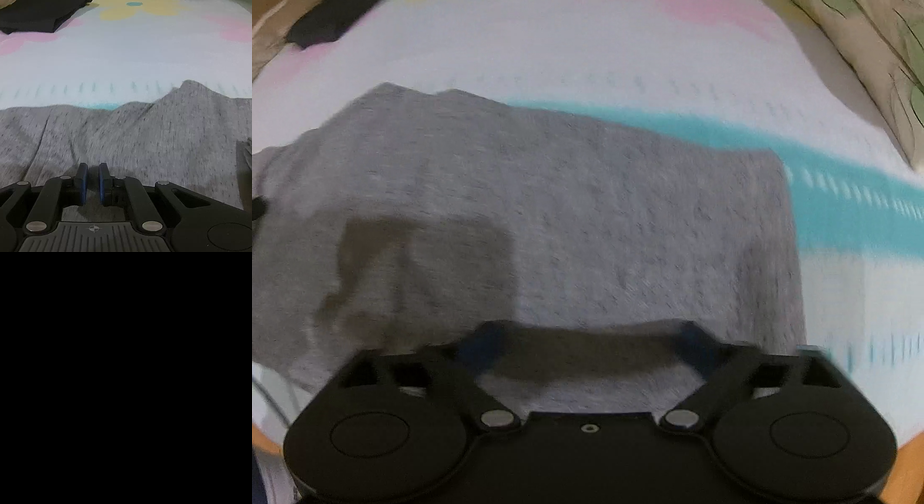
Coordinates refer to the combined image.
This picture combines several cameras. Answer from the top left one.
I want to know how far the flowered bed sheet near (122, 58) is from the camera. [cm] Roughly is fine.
30 cm

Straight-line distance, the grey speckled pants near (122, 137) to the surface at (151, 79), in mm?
125 mm

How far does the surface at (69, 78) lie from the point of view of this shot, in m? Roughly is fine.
0.27 m

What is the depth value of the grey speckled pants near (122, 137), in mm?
178 mm

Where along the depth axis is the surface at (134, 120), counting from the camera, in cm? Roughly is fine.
19 cm

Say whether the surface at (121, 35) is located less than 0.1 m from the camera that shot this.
No

